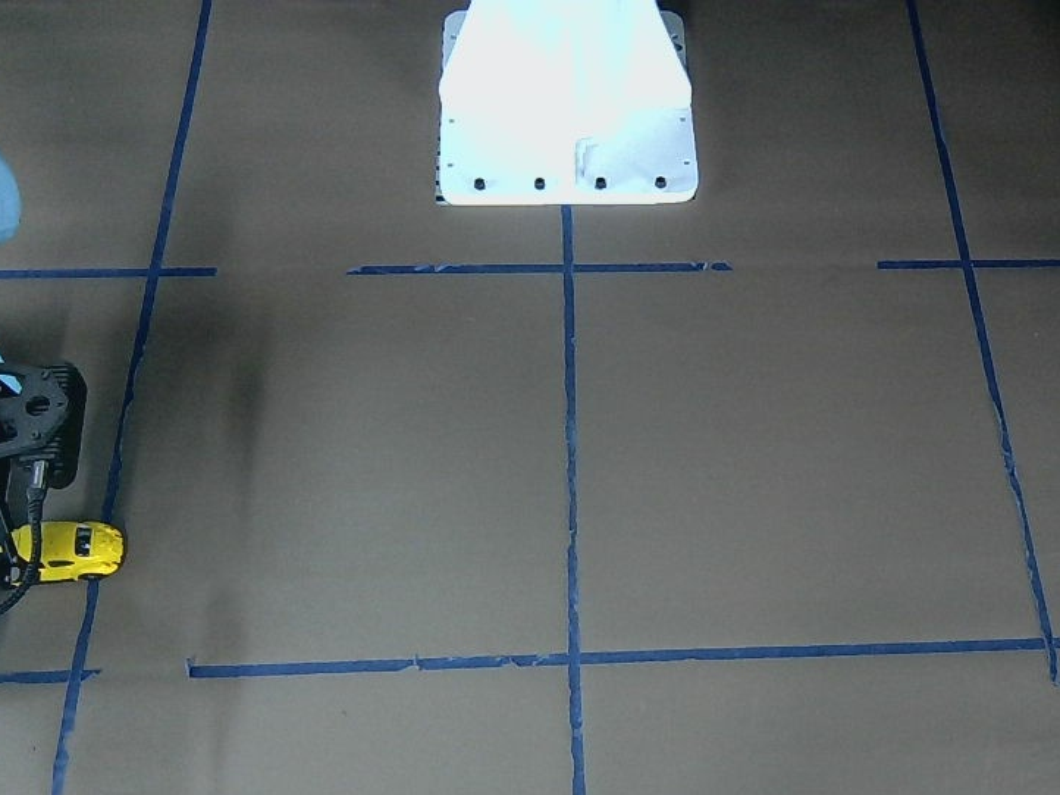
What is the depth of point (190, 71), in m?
1.073
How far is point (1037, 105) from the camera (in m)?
1.117
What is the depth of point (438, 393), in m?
0.932
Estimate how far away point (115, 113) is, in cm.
105.6
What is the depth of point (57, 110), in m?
1.054
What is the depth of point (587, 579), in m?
0.865
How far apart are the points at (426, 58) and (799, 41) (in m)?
0.413
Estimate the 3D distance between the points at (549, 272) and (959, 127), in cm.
47.8
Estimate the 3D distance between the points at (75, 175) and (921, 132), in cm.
87.1
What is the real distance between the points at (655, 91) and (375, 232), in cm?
33.0
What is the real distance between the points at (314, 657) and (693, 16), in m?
0.816
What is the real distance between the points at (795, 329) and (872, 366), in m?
0.082
